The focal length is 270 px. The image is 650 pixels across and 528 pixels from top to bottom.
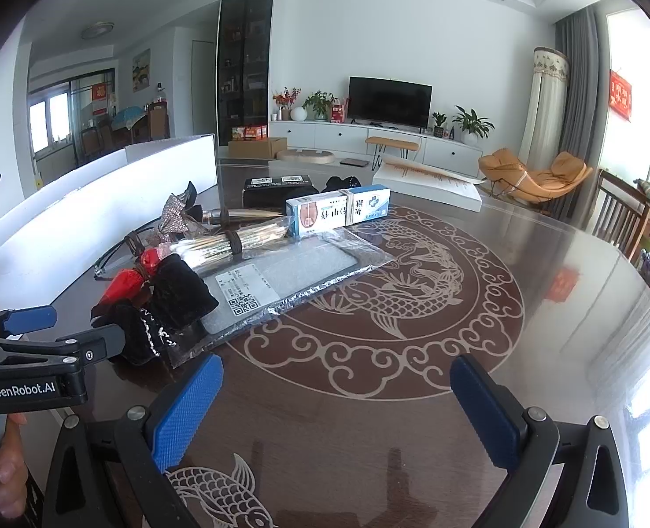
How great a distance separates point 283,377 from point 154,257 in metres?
0.18

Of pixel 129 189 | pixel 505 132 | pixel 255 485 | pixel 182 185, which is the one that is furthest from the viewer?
pixel 505 132

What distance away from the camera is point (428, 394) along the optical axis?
0.15 m

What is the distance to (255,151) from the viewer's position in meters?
2.82

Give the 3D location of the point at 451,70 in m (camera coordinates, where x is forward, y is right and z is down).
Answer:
(2.085, 1.300, -2.068)

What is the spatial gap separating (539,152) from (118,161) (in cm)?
301.5

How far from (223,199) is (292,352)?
0.34 metres

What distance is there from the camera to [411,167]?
51.8 centimetres

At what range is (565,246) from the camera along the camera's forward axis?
362 millimetres

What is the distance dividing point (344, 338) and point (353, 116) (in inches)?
120.40

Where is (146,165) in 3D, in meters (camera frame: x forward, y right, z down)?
(0.316, -0.262, -0.148)

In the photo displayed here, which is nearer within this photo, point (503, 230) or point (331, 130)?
point (503, 230)

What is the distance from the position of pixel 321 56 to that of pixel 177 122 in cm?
273.6

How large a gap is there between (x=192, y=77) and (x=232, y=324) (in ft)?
17.45

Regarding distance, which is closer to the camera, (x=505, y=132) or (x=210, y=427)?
(x=210, y=427)

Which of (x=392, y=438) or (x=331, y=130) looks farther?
(x=331, y=130)

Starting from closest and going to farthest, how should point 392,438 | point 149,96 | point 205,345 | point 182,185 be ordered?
point 392,438 < point 205,345 < point 182,185 < point 149,96

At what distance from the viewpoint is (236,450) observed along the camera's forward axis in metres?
0.12

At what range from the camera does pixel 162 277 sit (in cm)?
17.0

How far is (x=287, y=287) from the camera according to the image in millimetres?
225

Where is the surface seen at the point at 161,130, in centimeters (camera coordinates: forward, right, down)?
(346.0, -267.8, -221.5)

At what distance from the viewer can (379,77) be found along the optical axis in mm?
2407

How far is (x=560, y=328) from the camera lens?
0.647 feet
